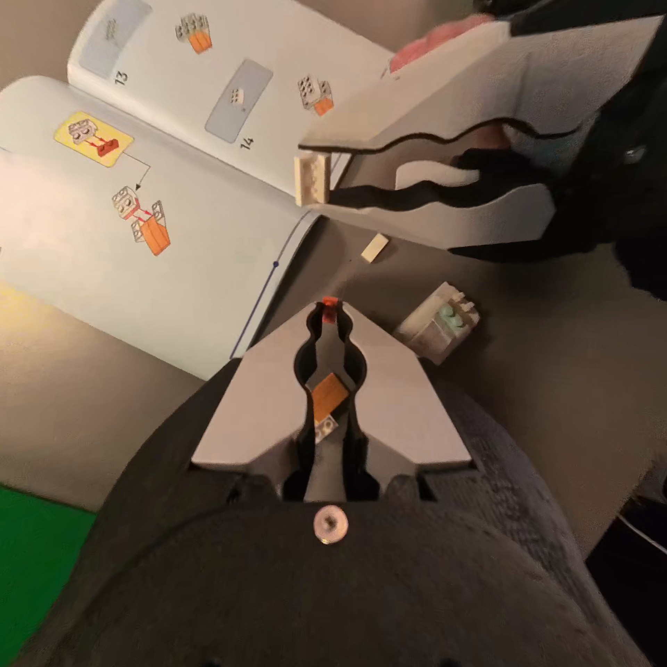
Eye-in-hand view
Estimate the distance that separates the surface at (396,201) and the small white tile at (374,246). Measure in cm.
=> The straight-line distance between the surface at (396,201) and the small white tile at (374,246) is 6.1 cm.
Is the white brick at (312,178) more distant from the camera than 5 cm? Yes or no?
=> Yes.
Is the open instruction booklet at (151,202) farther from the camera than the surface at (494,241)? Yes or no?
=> Yes.
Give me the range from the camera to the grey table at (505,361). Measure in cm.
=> Relative to the camera, the grey table at (505,361) sits at a depth of 17.8 cm.
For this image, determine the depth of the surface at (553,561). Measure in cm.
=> The camera is separated from the surface at (553,561) by 4.9 cm.
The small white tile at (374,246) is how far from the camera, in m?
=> The small white tile at (374,246) is at a depth of 0.174 m.
